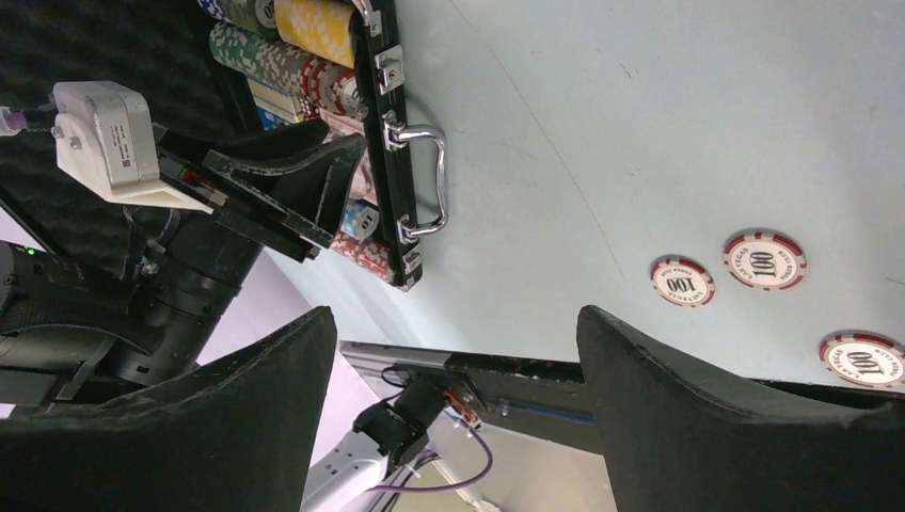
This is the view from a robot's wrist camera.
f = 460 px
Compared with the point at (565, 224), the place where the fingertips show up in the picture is lower.
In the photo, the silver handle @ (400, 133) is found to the left of the gripper.
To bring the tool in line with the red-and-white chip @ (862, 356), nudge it right.
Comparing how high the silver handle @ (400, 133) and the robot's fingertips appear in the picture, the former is higher.
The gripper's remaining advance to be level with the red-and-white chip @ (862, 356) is 3.8 centimeters.
